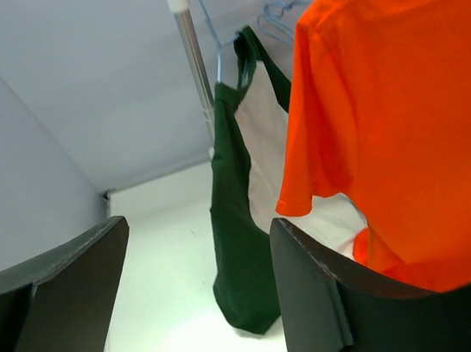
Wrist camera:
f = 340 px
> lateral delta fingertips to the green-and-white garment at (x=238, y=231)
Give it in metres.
0.042 m right
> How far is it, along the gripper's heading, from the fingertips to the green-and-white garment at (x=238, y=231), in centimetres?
~14.2 cm
